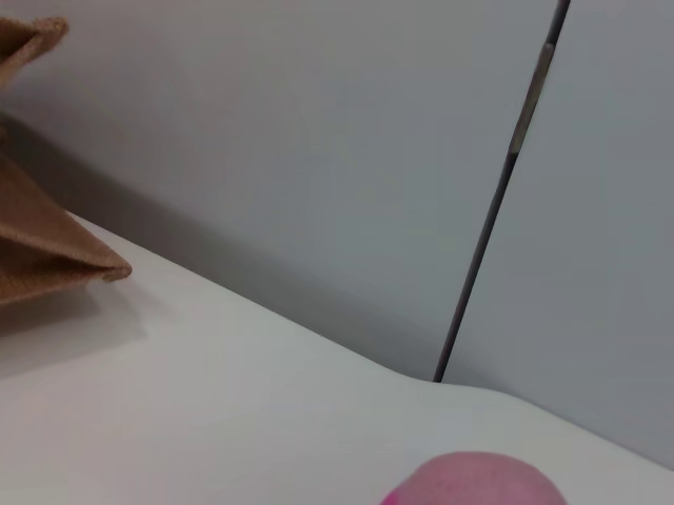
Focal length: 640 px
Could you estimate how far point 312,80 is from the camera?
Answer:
31.0 centimetres
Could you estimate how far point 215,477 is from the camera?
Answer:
23.0 centimetres
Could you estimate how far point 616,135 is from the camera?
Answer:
25.1 centimetres
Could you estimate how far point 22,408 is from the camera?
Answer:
23.9 centimetres
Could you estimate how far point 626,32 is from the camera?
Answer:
23.6 centimetres
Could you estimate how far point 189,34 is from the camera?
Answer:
33.9 centimetres
